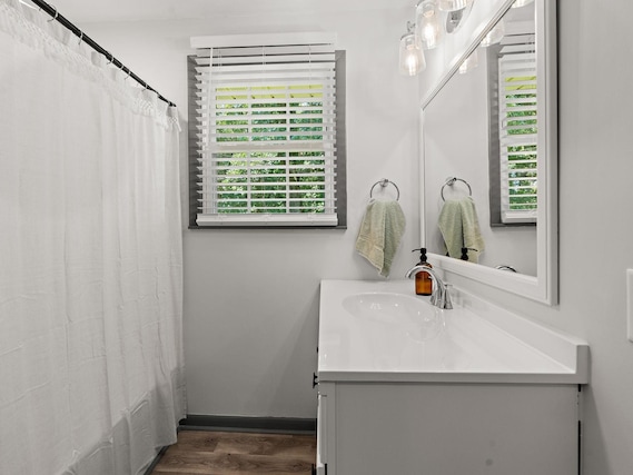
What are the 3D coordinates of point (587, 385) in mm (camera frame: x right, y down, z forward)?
(561, 306, 795)

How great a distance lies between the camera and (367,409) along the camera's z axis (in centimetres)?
78

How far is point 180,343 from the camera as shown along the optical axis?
2072mm

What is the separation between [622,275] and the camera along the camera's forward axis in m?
0.70

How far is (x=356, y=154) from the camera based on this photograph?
2106 mm

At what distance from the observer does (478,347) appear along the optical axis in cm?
98

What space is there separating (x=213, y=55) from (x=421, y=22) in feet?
3.93

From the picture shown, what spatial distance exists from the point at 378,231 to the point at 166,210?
1114 millimetres

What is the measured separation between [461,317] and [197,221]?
4.85 ft

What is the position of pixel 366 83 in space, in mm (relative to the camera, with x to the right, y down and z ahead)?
(278, -858, 2098)

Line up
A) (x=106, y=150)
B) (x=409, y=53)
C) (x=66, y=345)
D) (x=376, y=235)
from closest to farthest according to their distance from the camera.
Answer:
(x=66, y=345) < (x=106, y=150) < (x=409, y=53) < (x=376, y=235)

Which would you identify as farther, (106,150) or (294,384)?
(294,384)

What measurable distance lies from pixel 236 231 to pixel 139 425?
3.43ft

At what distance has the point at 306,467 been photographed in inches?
70.8

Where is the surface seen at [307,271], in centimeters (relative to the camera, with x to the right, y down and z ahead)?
(-5, 20, 212)

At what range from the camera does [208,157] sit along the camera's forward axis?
6.98ft

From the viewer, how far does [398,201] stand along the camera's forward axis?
6.88 feet

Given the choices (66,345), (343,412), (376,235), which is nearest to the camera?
(343,412)

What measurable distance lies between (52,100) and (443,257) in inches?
62.6

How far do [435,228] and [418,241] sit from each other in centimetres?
30

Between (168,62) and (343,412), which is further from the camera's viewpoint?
(168,62)

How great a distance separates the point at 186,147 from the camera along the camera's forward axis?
213 centimetres

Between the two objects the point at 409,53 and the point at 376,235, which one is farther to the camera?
the point at 376,235
